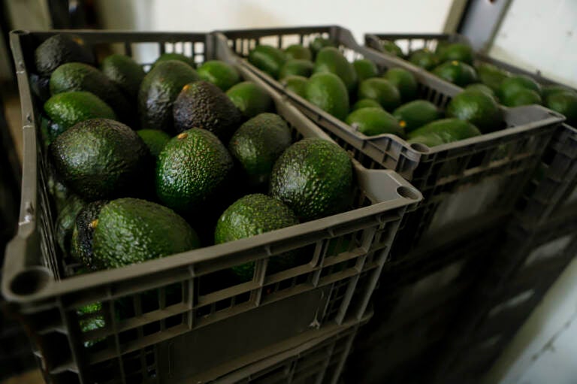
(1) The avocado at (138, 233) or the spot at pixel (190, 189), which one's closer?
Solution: The avocado at (138, 233) is nearer the lens.
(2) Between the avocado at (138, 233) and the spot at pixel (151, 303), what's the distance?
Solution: I get 7.2 cm.
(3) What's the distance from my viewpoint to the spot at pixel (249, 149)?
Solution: The depth is 60.6 cm.
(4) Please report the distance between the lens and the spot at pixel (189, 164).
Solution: The camera is 54.9 cm from the spot at pixel (189, 164).
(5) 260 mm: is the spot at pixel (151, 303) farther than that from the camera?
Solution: yes
